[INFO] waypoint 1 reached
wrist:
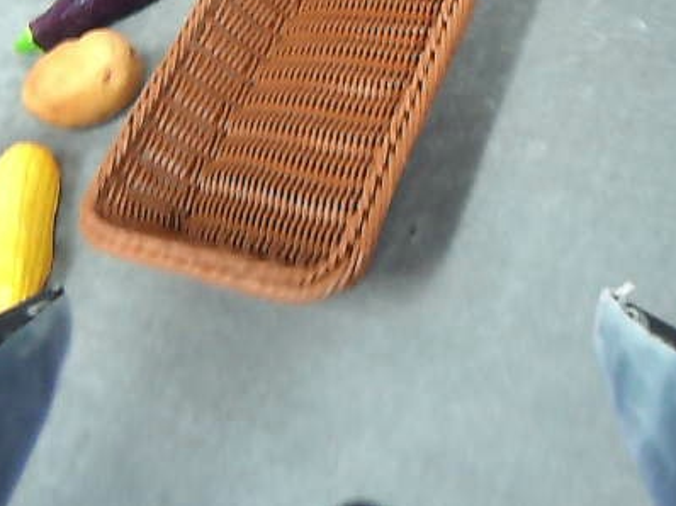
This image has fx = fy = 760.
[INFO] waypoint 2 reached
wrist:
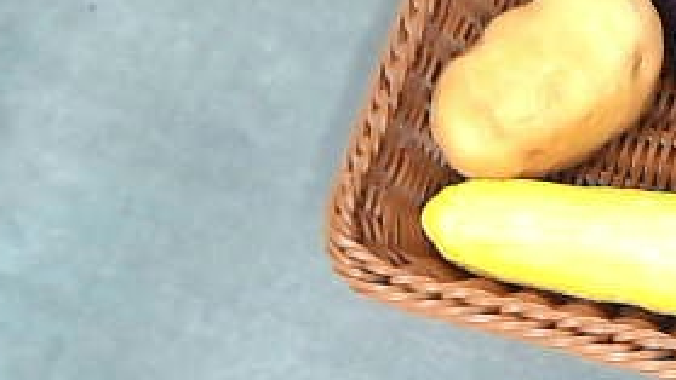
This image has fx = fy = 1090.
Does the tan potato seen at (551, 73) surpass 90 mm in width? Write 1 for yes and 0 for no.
0

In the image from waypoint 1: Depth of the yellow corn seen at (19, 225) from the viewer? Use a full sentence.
The estimated depth of the yellow corn seen at (19, 225) from the camera is 510 mm.

